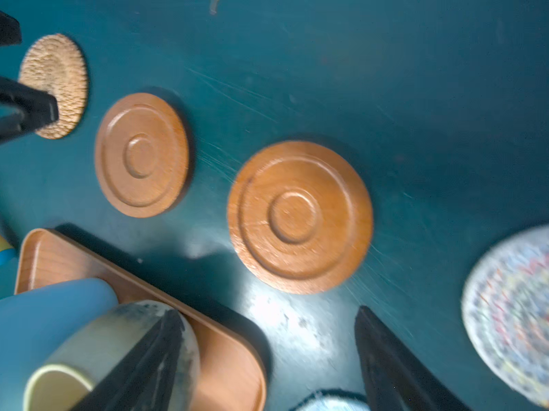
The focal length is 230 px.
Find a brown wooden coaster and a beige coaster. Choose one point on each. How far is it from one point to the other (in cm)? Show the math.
Brown wooden coaster: at (300, 211), depth ≈ 17.6 cm
Beige coaster: at (53, 70), depth ≈ 25.3 cm
Offset in the image plane ≈ 29.3 cm
Depth offset = 25.3 − 17.6 = 7.7 cm
Straight-line distance = √(offset in the image plane² + depth offset²) = √(29.3² + 7.7²) = 30.3 cm
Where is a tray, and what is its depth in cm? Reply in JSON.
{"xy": [56, 260], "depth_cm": 26.5}
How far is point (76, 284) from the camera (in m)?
0.22
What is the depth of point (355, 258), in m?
0.16
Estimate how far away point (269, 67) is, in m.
0.18
